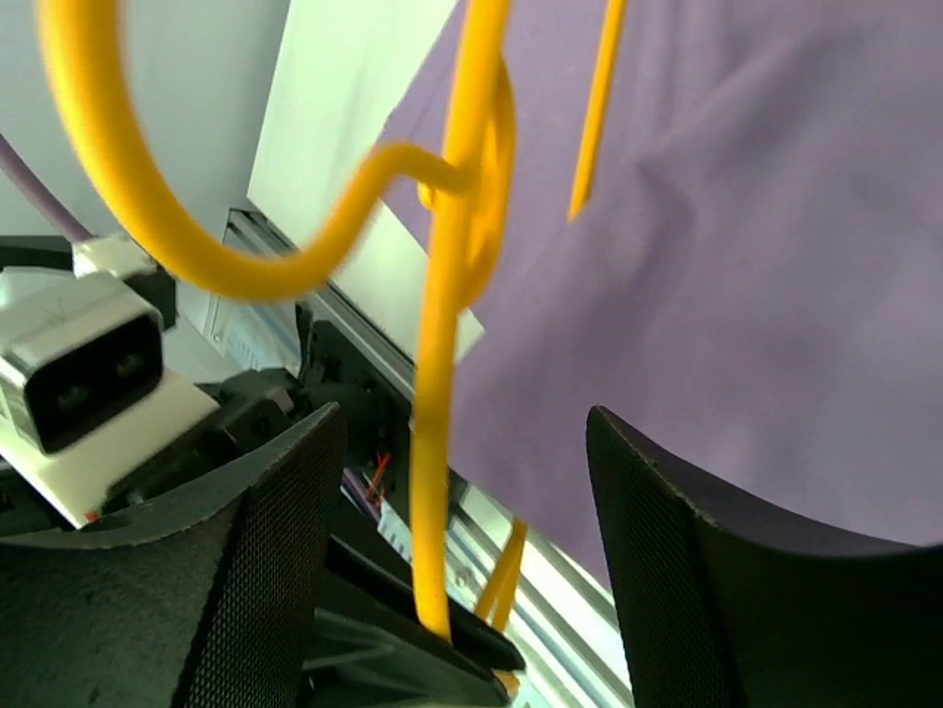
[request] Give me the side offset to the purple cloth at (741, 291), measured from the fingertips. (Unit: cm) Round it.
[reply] 10 right
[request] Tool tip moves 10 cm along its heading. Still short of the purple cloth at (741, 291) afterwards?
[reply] No
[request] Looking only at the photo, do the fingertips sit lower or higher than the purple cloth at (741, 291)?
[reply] Lower
